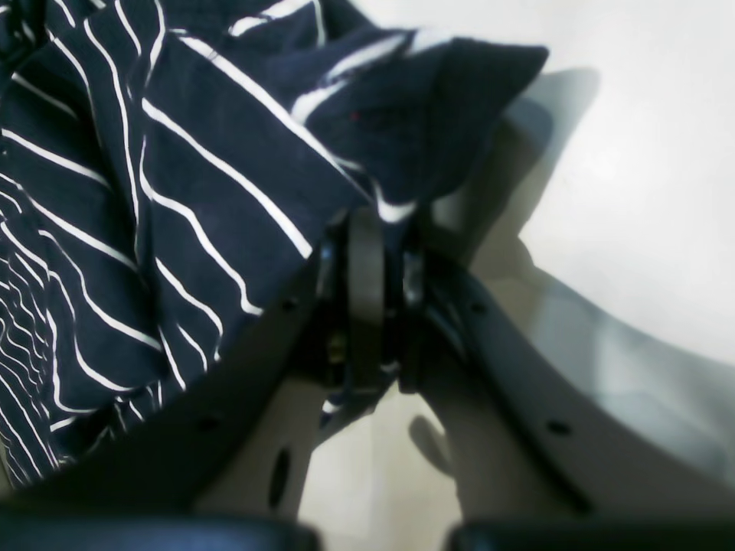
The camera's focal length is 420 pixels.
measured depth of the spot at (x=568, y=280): 96 mm.
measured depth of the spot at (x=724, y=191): 76 mm.
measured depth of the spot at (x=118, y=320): 185 mm.
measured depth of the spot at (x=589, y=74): 87 mm.
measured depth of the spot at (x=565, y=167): 92 mm.
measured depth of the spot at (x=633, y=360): 90 mm.
